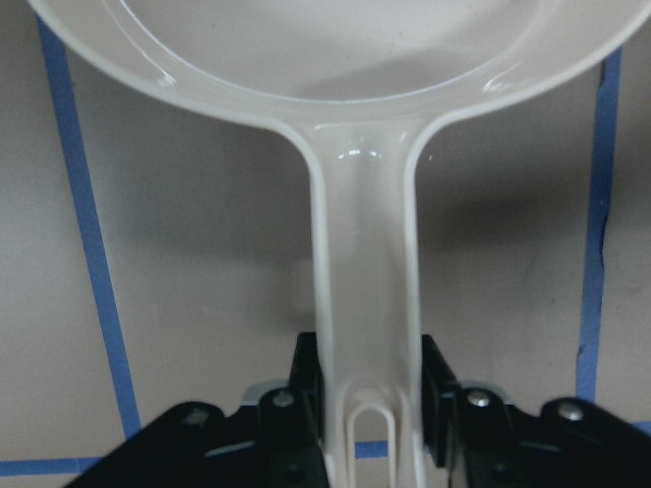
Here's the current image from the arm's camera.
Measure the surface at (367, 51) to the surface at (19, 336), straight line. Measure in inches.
Estimated: 8.5 inches.
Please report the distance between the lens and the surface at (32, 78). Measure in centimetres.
That's 20.7 centimetres.
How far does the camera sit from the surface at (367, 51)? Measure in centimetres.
Estimated at 18.7 centimetres.
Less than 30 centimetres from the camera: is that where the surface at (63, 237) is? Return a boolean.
True
